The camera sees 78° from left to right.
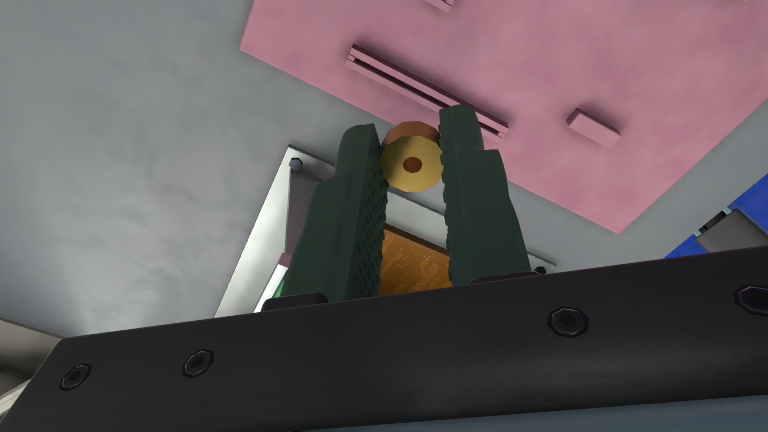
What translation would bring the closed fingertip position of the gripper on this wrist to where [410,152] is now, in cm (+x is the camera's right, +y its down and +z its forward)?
(-0.1, 0.5, -1.2)

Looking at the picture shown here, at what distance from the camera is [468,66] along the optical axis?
0.848 ft

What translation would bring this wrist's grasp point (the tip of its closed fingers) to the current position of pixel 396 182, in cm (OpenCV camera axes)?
(-0.5, 1.3, -0.5)

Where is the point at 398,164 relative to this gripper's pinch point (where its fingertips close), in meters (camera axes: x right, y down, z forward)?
(-0.005, 0.008, -0.009)

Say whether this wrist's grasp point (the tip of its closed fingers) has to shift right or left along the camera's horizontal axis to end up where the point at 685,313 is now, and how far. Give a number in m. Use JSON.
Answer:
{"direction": "right", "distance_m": 0.026}

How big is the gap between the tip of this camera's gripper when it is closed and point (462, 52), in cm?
12.6

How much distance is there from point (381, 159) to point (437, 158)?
1.7 cm

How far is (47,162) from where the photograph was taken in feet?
1.051

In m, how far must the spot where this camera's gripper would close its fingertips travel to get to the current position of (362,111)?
0.141

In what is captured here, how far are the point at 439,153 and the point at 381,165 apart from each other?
18 mm

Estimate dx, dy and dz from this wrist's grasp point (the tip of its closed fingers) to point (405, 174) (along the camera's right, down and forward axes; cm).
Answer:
(-0.3, 1.1, -0.7)

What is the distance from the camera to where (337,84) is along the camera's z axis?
269mm

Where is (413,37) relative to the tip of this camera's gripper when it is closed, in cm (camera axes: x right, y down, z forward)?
(0.6, -7.1, 10.0)

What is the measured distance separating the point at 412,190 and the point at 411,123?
0.067ft

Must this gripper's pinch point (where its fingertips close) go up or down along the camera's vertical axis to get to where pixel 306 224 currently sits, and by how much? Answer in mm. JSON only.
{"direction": "down", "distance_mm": 25}

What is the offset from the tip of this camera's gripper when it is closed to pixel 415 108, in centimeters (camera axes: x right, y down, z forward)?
(0.9, -3.9, 12.4)

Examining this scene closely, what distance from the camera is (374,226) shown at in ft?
0.399

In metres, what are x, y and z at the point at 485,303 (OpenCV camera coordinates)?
(0.014, 0.012, 0.063)

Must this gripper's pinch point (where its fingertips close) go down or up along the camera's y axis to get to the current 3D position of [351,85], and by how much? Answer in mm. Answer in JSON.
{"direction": "up", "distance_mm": 51}

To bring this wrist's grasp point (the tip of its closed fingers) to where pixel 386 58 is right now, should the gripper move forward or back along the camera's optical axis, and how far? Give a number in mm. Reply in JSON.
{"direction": "forward", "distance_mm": 107}
